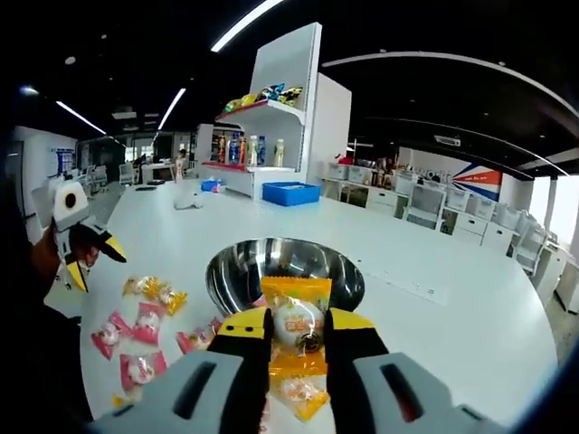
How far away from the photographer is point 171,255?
376mm

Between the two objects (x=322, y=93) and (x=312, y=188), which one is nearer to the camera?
(x=312, y=188)

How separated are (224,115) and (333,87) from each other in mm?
2439

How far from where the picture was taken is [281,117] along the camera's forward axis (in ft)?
3.52

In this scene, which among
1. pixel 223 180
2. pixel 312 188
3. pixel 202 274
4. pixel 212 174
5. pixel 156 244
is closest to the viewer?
pixel 202 274

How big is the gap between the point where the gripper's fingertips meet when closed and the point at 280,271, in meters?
0.17

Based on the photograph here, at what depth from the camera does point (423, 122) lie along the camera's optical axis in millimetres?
3592

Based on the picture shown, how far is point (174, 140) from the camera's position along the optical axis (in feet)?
17.57

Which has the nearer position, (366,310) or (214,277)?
(214,277)

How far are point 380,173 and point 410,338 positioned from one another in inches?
93.77

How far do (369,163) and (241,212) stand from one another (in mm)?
2227

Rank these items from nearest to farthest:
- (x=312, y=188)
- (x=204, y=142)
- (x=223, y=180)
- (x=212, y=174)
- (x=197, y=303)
(x=197, y=303), (x=312, y=188), (x=223, y=180), (x=212, y=174), (x=204, y=142)

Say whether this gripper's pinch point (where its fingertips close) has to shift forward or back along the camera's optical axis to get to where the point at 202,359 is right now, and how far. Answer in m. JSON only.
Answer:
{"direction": "back", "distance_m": 0.080}

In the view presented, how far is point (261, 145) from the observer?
1229 mm

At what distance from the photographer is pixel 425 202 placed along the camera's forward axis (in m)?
1.82

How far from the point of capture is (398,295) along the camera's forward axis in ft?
1.06

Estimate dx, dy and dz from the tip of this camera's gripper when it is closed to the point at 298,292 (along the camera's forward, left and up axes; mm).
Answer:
(-14, 11, 8)

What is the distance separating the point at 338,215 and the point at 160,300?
743 millimetres

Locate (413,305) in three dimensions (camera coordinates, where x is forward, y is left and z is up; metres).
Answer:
(0.290, -0.223, -0.168)

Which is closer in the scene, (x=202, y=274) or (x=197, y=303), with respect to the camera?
(x=197, y=303)

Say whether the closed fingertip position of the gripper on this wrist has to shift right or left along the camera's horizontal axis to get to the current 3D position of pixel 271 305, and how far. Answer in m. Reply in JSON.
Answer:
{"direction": "left", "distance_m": 0.027}

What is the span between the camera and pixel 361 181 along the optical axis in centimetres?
245.1

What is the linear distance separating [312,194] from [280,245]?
2.389ft

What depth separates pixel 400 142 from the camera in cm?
550.8

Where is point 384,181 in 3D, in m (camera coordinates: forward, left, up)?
(2.259, -1.112, 0.473)

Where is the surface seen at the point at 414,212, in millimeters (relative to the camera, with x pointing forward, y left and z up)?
(1911, -1349, 57)

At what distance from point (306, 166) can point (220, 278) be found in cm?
107.3
